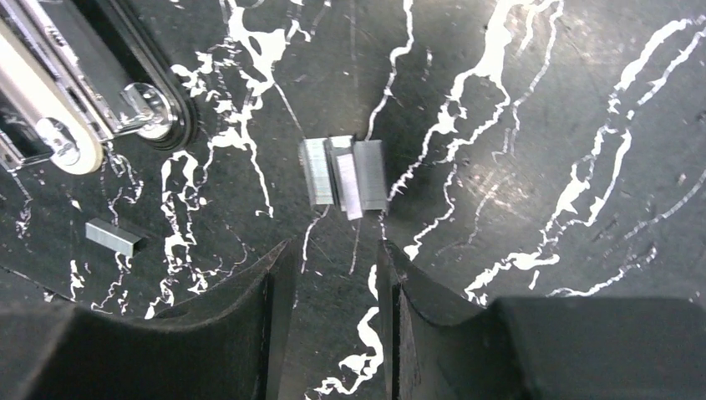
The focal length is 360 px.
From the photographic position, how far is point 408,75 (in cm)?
15.7

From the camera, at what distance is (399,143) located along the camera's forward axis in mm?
171

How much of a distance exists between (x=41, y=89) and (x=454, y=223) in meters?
0.233

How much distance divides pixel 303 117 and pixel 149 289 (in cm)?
17.7

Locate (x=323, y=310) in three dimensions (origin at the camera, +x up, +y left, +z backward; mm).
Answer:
(-68, 18, -225)

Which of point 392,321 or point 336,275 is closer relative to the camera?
point 392,321

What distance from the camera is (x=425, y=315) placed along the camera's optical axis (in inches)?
2.72

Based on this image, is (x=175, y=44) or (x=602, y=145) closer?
(x=602, y=145)

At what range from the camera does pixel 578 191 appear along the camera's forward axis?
0.161 metres

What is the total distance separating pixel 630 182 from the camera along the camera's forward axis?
0.154 metres

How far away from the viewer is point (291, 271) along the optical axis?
0.425 ft

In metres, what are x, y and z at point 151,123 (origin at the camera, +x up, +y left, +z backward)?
(0.039, 0.102, -0.184)

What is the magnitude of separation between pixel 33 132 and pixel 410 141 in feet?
0.663

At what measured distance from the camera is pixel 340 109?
0.170 metres

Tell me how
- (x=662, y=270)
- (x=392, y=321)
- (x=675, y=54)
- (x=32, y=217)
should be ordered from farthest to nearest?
(x=32, y=217) → (x=662, y=270) → (x=675, y=54) → (x=392, y=321)

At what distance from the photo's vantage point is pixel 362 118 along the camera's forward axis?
0.170 meters

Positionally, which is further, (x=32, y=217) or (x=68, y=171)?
(x=32, y=217)

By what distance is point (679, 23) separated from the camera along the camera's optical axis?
129 millimetres

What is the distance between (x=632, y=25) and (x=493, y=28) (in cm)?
4.9

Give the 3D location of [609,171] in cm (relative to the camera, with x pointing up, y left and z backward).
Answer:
(1.2, -11.0, -15.4)

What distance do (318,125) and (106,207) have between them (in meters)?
0.159

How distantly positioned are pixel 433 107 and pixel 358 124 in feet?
0.116

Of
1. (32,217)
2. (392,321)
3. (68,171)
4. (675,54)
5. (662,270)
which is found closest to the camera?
(392,321)
